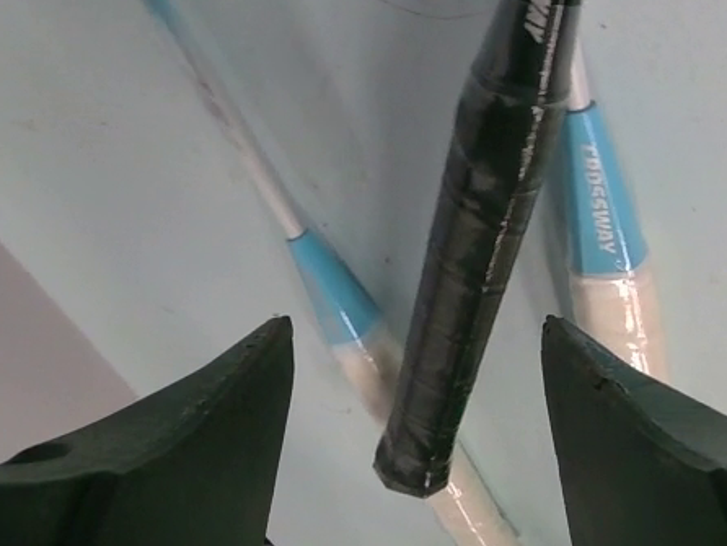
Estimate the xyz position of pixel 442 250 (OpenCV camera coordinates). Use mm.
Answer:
(22, -7, 177)

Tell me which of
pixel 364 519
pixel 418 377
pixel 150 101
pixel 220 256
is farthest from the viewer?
pixel 364 519

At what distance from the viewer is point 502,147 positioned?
15.0 centimetres

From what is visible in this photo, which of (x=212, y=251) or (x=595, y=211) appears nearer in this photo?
(x=595, y=211)

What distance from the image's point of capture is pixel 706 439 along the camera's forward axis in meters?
0.07

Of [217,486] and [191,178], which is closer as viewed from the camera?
[217,486]

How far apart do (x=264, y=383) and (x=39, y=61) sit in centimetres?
18.8

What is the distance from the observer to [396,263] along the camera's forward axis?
0.24 metres

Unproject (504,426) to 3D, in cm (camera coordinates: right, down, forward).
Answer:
(6.2, 6.7, 27.6)

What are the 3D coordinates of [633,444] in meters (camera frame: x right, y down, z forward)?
(0.035, 0.022, 0.080)

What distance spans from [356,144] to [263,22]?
0.156 feet

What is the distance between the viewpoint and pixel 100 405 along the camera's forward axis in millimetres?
418

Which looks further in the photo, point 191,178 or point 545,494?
point 545,494

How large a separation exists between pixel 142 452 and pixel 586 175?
0.446 ft

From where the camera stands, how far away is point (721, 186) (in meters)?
0.17

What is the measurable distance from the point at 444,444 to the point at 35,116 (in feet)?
0.68

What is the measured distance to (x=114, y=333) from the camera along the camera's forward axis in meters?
0.35

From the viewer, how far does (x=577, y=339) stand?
11.8 centimetres

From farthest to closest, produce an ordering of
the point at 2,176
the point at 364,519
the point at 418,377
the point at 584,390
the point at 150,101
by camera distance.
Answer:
the point at 364,519 > the point at 2,176 > the point at 150,101 > the point at 418,377 > the point at 584,390

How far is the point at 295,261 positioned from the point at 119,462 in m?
0.17

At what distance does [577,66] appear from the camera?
0.525 feet

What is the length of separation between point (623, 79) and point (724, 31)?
27 mm

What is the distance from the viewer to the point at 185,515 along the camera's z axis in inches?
3.23
